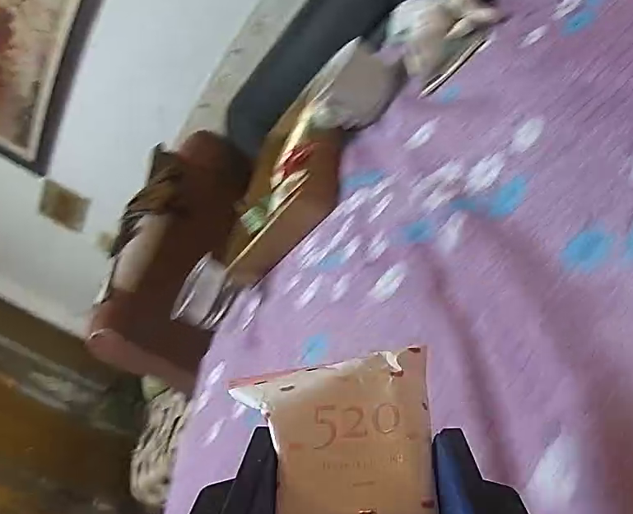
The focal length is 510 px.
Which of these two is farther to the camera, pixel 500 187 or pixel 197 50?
pixel 197 50

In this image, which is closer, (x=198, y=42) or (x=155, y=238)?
(x=155, y=238)

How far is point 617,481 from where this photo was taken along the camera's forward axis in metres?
0.122

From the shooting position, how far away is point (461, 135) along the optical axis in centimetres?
31.7

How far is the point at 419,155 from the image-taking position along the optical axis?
0.351 meters

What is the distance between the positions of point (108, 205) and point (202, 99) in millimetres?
859

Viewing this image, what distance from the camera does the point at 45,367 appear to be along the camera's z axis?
3.002m

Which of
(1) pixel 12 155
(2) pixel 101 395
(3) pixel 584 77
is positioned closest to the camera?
(3) pixel 584 77

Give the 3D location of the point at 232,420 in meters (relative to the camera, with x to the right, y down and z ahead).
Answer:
(-0.077, 0.145, 0.434)

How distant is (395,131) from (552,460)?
0.335 m

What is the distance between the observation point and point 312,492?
101 millimetres

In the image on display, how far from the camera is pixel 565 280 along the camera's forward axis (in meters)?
0.185

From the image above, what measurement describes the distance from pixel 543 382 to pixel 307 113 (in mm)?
572

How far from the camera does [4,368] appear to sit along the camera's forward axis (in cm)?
282.4

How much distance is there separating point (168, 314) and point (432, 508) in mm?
1467

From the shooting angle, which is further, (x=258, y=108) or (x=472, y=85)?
(x=258, y=108)

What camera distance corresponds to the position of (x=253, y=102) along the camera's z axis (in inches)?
65.96

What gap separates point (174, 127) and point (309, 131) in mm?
1587

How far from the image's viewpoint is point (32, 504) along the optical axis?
97.23 inches

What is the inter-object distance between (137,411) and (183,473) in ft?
9.962

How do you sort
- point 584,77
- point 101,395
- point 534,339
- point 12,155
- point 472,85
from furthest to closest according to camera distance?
point 101,395
point 12,155
point 472,85
point 584,77
point 534,339

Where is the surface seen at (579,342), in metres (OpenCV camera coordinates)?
(0.095, 0.030, 0.164)

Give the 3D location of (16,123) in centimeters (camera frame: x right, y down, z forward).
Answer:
(-144.9, -67.6, 209.1)
